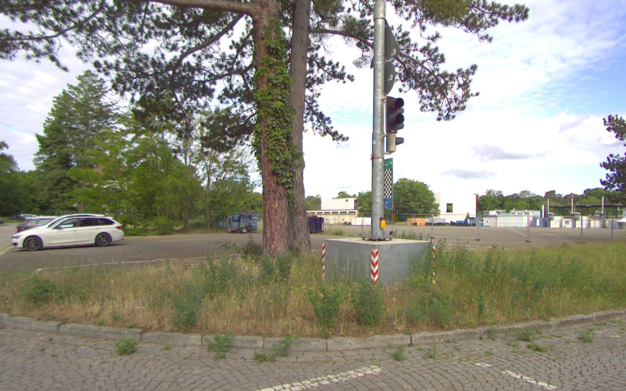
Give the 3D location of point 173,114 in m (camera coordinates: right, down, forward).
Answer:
(-5.07, -2.82, 14.89)

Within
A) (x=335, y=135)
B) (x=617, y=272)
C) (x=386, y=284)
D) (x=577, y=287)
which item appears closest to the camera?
(x=386, y=284)

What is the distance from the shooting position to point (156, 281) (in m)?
7.19

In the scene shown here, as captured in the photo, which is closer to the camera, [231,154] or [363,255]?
[363,255]

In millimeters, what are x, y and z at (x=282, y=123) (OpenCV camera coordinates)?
(-721, -1583, 9479)

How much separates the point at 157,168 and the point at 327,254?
96.1ft

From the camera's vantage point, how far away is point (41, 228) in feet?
58.7

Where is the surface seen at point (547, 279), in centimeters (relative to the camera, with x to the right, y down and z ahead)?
(409, 143, 720)

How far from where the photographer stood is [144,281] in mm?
7856

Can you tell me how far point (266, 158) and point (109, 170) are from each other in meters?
23.0

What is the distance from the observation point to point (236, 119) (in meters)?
14.2

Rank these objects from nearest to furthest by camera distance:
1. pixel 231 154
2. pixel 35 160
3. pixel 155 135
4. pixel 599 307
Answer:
pixel 599 307, pixel 155 135, pixel 231 154, pixel 35 160

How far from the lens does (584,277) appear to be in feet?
25.6

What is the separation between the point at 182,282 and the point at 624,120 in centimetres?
4293

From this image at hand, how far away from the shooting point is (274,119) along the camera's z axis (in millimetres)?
9347

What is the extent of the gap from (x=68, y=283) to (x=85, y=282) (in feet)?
0.95

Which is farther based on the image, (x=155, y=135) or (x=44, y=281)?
(x=155, y=135)

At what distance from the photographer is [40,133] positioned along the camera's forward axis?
259 feet

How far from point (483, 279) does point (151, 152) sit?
27.6 m

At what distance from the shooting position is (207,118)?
1430 cm

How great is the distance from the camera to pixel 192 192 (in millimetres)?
30778

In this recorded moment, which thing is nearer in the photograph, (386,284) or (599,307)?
(386,284)

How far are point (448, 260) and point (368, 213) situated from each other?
3437 mm
